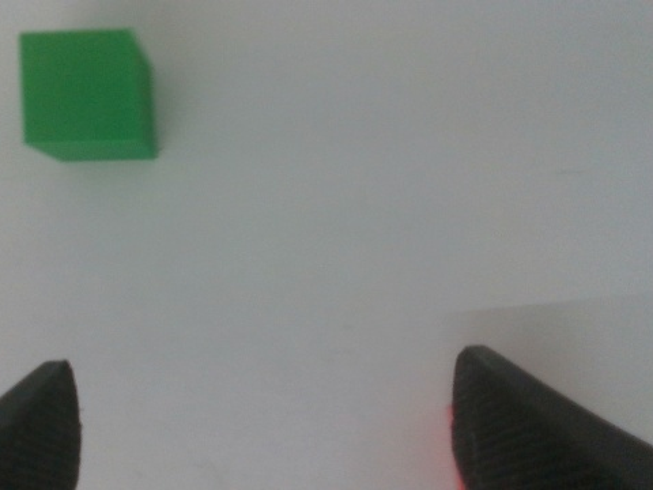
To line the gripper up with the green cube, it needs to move 7 cm to the left.
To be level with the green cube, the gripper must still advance 17 cm.
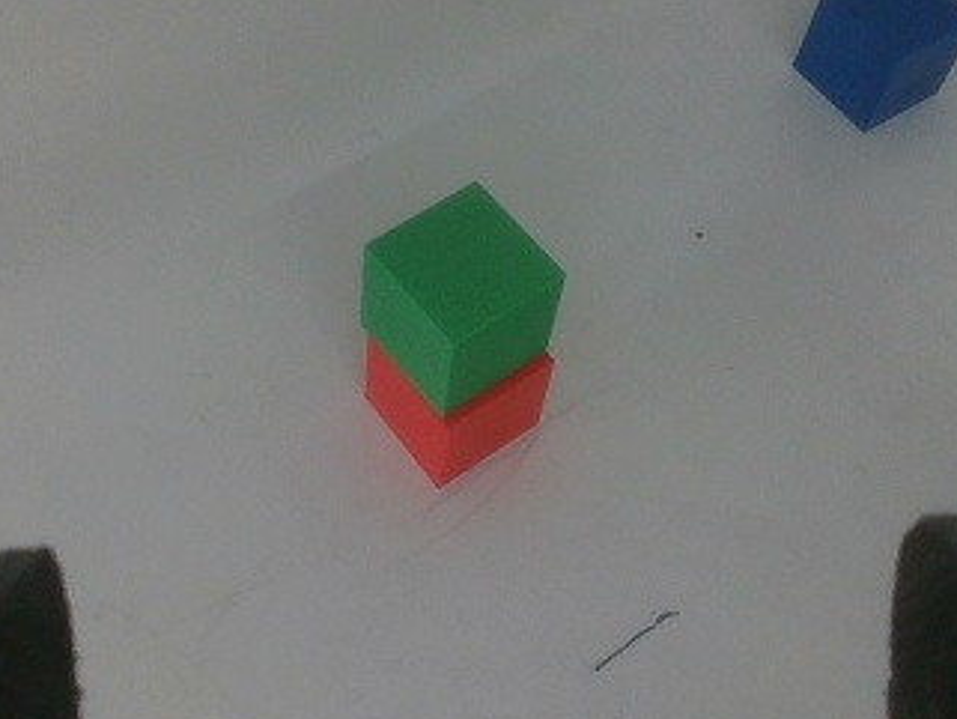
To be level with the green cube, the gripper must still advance 32 cm.
